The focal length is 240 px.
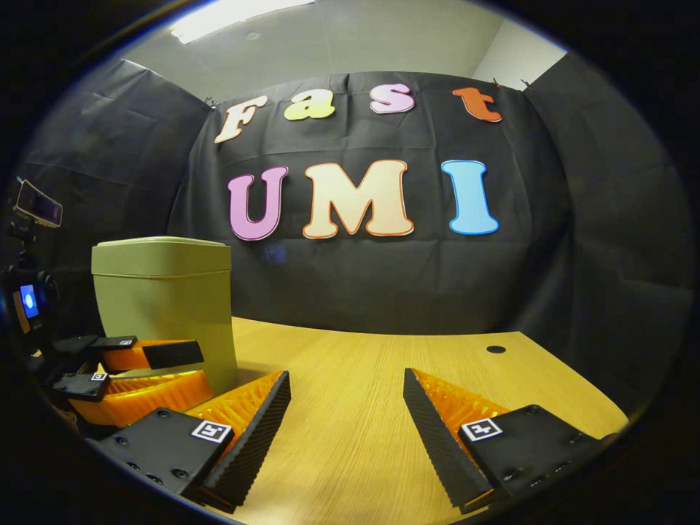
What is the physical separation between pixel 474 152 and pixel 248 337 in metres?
0.997

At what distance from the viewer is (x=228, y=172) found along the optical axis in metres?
0.872

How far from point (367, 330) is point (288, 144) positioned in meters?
0.852

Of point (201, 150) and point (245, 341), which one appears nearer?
point (245, 341)

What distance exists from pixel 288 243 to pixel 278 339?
0.364 meters

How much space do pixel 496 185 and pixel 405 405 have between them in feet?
2.454

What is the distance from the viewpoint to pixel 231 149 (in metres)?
0.881

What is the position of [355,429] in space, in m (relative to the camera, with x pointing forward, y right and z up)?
(0.240, 0.008, -0.259)

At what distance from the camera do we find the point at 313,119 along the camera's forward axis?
30.84 inches

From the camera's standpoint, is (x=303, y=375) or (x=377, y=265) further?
(x=377, y=265)

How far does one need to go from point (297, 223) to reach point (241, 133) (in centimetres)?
67.1

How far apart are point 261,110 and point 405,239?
1017 mm

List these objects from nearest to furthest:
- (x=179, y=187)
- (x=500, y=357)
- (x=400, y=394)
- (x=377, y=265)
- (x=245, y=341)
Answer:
1. (x=400, y=394)
2. (x=500, y=357)
3. (x=245, y=341)
4. (x=377, y=265)
5. (x=179, y=187)

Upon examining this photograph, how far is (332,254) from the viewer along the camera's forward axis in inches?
29.11

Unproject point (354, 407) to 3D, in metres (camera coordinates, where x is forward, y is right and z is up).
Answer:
(0.298, 0.008, -0.257)

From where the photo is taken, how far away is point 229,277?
33.8 cm

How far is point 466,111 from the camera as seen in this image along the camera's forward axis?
2.105ft

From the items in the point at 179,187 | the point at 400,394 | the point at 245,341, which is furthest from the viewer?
the point at 179,187

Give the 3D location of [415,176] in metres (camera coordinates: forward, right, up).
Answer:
(0.681, 0.212, 0.317)

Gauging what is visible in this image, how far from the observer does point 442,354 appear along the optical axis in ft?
1.592

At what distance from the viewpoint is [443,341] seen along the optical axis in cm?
57.3

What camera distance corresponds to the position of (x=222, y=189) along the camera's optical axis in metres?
0.875

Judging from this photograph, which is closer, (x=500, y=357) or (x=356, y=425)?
(x=356, y=425)
